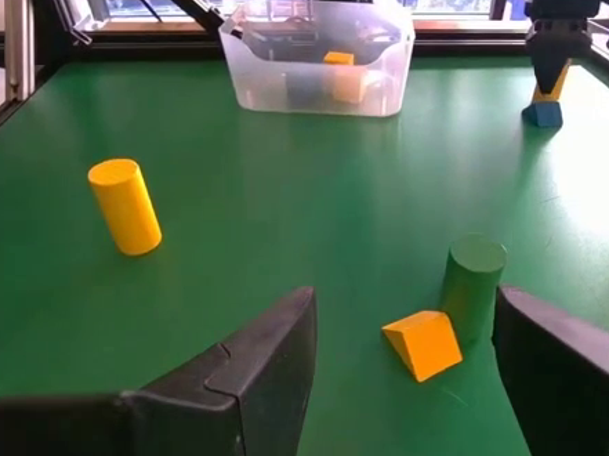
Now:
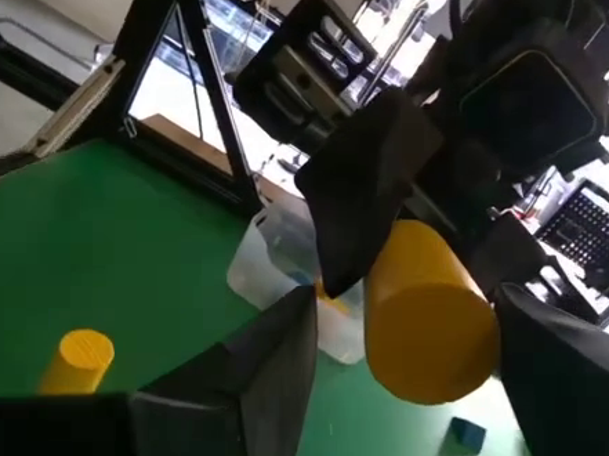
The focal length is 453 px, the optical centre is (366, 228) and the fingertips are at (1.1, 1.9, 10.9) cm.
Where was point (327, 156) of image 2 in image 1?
out of view
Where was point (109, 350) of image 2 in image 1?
[134, 164]
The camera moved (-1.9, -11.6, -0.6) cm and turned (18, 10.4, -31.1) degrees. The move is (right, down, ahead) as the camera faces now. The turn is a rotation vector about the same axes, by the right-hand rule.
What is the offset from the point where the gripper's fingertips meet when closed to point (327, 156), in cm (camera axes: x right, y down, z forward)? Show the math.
Same point in image 1: out of view, so can't triangulate
Estimated depth ≈ 17.0 cm
Right of the camera = (x − centre x) × depth ÷ focal length = (327 − 366) × 17.0 ÷ 453 = -1.5 cm
Down from the camera = (y − centre y) × depth ÷ focal length = (156 − 228) × 17.0 ÷ 453 = -2.7 cm
From the fingertips = (right, down, depth) − fingertips = (-1.5, -2.7, 17.0) − (1.1, 1.9, 10.9) = (-2.6, -4.6, 6.1) cm
Between the fingers? no
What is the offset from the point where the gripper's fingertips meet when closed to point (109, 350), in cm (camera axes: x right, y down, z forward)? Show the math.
Same point in image 1: (134, 164)
Lens distortion: small
Without the rotation = (134, 164) rotated by (-18, -10.4, 31.1) degrees = (70, 159)
Parallax in y = 159 − 350 = -191 px
Pixels from centre = 159 − 228 = -69 px
Depth = (focal length × move down − pixels from centre × move ahead) ÷ parallax = (453 × (-11.6) − (-69) × (-0.6)) ÷ (-191) = (-5254.8 − 41.4) ÷ (-191) = -5296.2 ÷ (-191) = 27.7 cm
Right of the camera ≈ -15.9 cm
Down from the camera ≈ 7.5 cm
From the fingertips = (right, down, depth) − fingertips = (-15.9, 7.5, 27.7) − (1.1, 1.9, 10.9) = (-17.0, 5.6, 16.8) cm
Between the fingers? no
